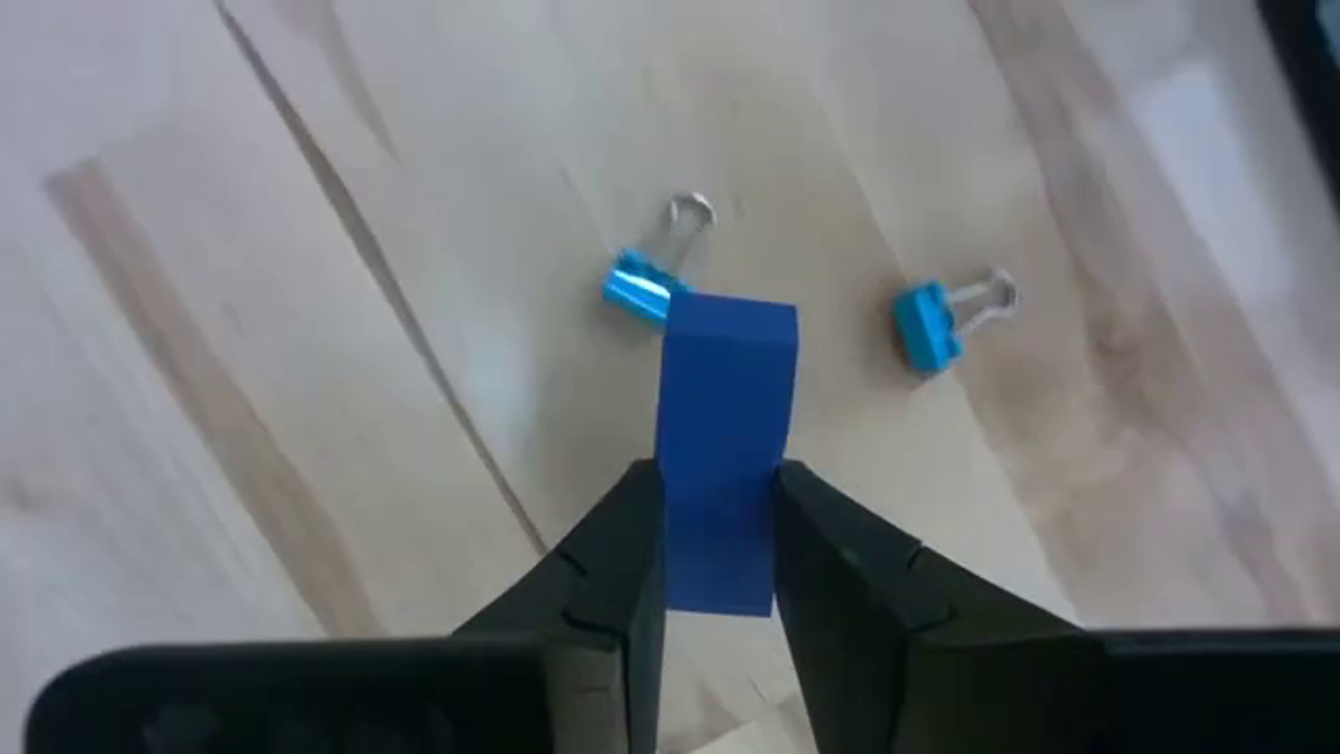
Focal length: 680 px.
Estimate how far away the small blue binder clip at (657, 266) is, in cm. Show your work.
Actual size ≈ 2.6 cm
Endpoints: (631, 310), (700, 195)
Size in the image = sqrt((700 - 631)^2 + (310 - 195)^2) = 134 px
Depth = focal length * actual size / size in the image = 680 * 2.6 / 134 = 13.2 cm
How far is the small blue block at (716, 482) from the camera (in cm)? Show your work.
Actual size ≈ 4.8 cm
Endpoints: (704, 610), (735, 299)
Size in the image = sqrt((735 - 704)^2 + (610 - 299)^2) = 313 px
Depth = focal length * actual size / size in the image = 680 * 4.8 / 313 = 10.4 cm
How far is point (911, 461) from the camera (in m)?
0.133
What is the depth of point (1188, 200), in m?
0.131
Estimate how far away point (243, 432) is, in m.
0.126
